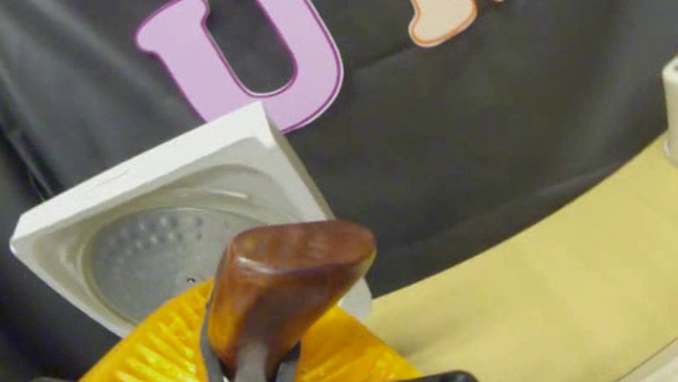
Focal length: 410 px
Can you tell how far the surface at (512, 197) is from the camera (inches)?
Maybe 25.7 in.
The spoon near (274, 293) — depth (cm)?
Somewhere near 7.3 cm.
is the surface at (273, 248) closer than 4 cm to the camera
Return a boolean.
False
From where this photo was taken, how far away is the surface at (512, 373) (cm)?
37.6 cm or so.
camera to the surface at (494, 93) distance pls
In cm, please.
About 56.5 cm.
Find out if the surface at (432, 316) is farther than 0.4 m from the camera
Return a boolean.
True
